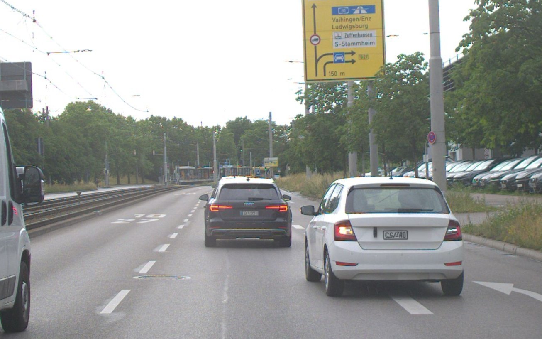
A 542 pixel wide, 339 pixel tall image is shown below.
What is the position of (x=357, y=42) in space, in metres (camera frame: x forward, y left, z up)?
(56.74, -3.43, 4.99)

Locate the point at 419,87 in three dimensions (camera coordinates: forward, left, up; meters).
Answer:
(51.62, -5.36, 2.96)

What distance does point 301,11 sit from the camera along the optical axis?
56.8 meters

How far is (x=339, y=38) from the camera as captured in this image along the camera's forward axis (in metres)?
56.8

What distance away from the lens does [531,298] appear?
56.3 feet

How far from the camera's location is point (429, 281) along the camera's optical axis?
53.3 feet

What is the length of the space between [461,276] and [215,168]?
12.0m

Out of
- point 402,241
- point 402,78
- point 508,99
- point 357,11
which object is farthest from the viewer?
point 357,11

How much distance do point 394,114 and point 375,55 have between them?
144 inches

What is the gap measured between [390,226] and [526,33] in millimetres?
15062

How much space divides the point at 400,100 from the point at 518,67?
21751mm

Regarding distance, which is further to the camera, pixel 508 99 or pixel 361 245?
pixel 508 99

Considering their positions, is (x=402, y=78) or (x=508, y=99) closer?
(x=508, y=99)

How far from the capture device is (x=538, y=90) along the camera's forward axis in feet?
96.8

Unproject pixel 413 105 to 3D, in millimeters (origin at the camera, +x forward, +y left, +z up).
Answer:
(51606, -5149, 2284)

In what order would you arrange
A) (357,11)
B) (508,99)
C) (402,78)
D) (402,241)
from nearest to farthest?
(402,241) → (508,99) → (402,78) → (357,11)

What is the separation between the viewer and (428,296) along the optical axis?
678 inches

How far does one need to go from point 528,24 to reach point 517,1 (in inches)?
21.7

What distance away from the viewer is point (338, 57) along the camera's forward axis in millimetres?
56797

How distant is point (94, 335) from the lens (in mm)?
13102

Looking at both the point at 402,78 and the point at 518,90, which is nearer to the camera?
the point at 518,90

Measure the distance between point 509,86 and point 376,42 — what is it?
26181 mm

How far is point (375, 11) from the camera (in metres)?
56.7
